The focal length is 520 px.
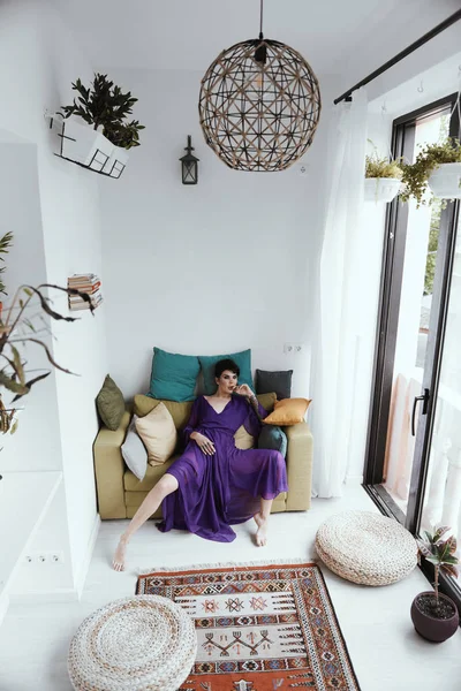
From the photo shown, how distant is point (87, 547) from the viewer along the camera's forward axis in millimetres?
3059

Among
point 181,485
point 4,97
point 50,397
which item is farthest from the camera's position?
point 181,485

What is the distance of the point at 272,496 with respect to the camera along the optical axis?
129 inches

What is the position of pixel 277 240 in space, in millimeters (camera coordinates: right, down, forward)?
(337, -762, 3764)

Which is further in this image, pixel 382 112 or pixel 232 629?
pixel 382 112

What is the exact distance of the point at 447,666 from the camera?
7.80 ft

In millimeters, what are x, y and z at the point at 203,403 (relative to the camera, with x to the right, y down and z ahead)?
(-187, 402, 3594)

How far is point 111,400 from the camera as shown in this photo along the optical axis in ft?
11.5

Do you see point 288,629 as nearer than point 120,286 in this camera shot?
Yes

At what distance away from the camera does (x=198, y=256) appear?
3.75m

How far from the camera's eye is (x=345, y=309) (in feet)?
11.2

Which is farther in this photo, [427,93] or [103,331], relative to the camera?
[103,331]

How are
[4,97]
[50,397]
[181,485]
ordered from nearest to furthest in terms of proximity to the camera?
1. [4,97]
2. [50,397]
3. [181,485]

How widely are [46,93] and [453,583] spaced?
3204mm

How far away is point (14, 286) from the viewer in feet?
7.75

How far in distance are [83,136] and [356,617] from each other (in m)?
2.72

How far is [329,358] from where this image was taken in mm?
3545

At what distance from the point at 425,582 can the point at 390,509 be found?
721 millimetres

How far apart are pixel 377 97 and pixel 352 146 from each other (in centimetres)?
31

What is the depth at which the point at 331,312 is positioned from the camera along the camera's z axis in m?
3.49

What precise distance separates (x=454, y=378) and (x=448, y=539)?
83 cm

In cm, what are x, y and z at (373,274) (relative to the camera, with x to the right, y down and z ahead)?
(99, -49, 360)

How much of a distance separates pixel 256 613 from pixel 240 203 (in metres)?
2.60
